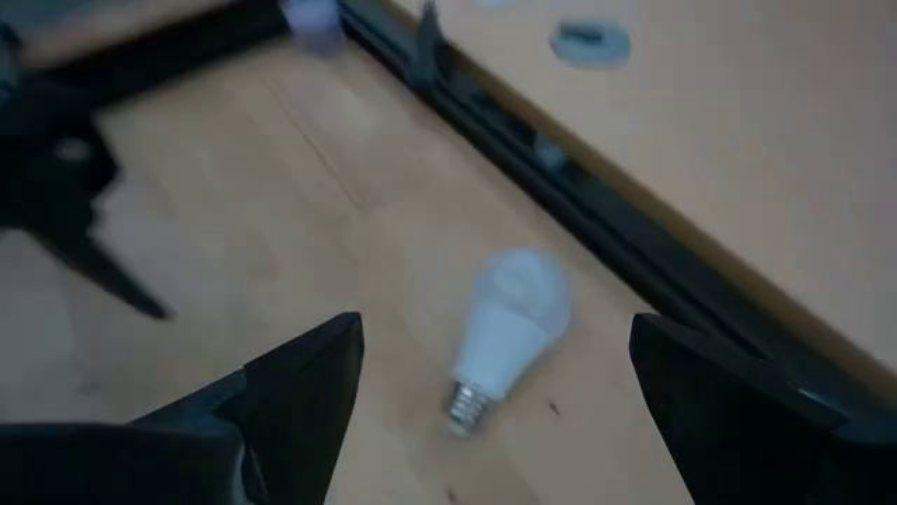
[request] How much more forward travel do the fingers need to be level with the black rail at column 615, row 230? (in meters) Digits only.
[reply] 0.189
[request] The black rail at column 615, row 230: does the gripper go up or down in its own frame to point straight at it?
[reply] down
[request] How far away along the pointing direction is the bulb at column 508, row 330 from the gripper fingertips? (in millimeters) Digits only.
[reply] 122
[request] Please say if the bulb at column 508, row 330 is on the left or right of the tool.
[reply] right
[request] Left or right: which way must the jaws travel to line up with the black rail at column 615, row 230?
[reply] right
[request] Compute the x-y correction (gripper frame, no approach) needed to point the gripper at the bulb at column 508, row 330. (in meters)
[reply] 0.020 right, 0.069 down
